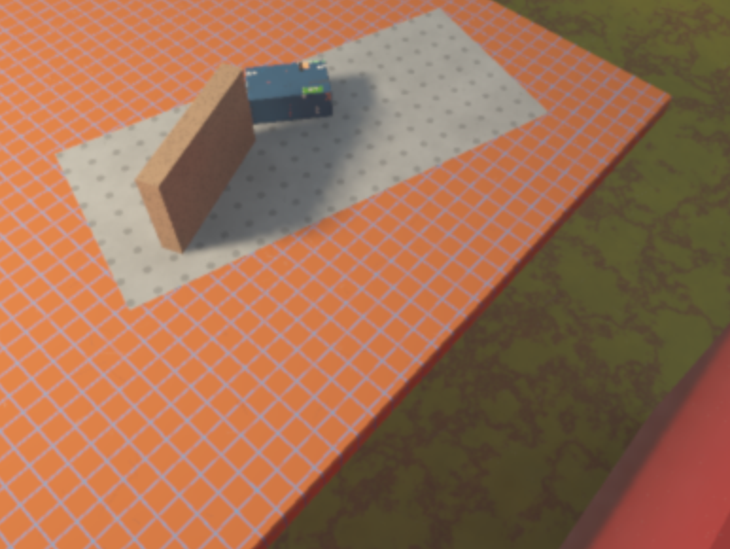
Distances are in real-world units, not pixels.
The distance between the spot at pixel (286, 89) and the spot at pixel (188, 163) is 165 mm.
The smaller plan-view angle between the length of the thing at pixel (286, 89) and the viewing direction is 81°.
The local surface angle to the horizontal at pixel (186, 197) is 90°.
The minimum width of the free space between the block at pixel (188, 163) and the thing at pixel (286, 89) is 18 mm.
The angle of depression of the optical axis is 58°.
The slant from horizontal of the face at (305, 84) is 2°.
